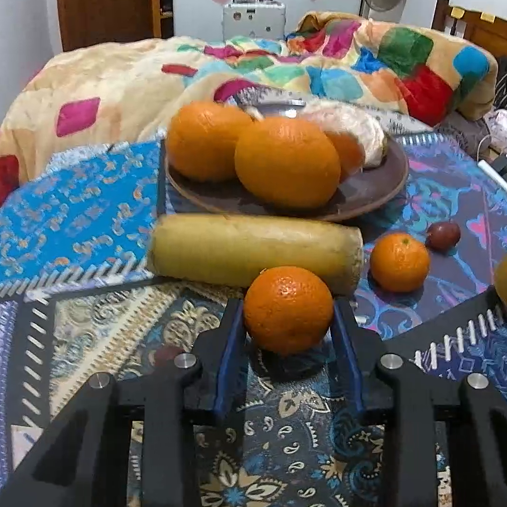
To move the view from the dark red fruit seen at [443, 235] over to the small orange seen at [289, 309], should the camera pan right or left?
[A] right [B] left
B
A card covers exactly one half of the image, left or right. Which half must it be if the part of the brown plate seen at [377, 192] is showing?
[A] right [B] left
B
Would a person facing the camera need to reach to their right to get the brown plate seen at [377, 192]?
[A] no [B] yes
A
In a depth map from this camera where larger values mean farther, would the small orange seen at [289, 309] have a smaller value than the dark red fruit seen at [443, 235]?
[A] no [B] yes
B
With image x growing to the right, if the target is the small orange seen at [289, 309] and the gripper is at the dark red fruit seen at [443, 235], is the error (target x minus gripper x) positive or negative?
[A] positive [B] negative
B
